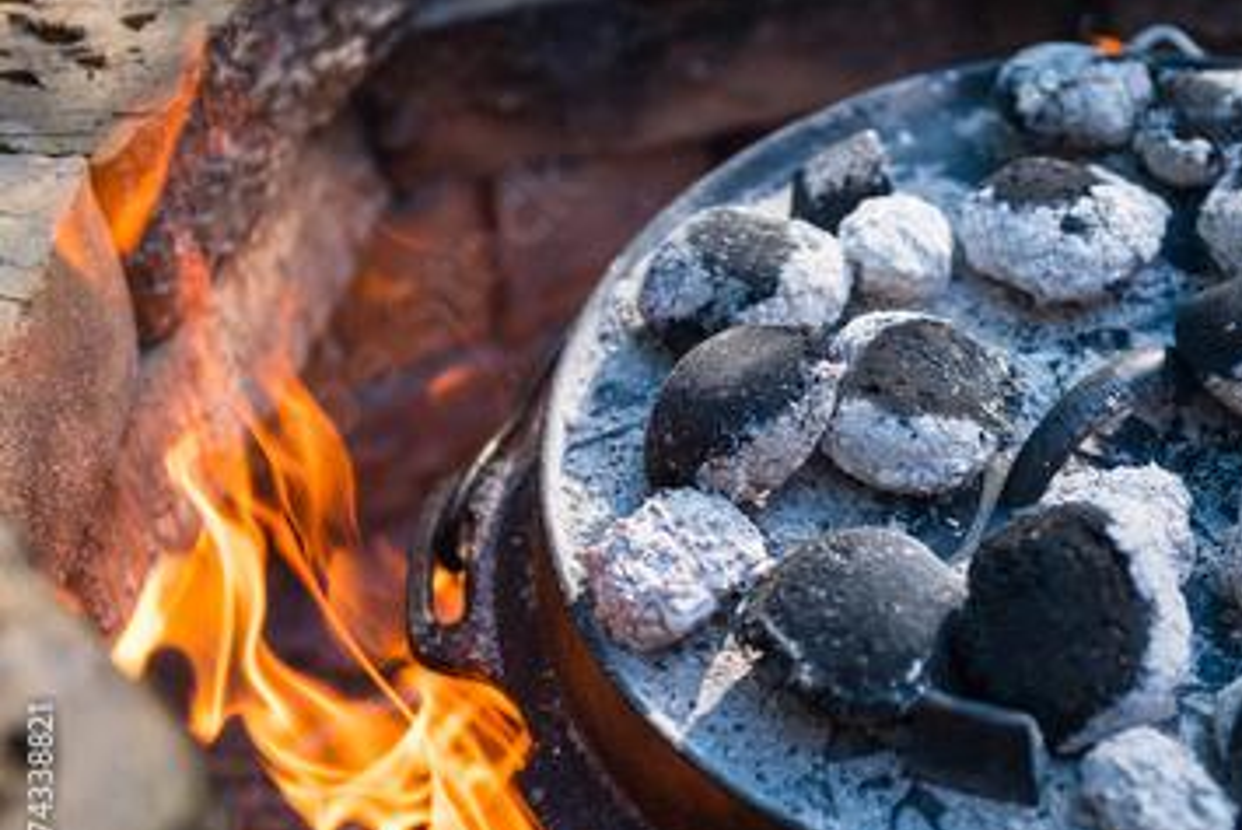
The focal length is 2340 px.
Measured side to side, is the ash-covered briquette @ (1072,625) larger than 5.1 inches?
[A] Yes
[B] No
[B] No
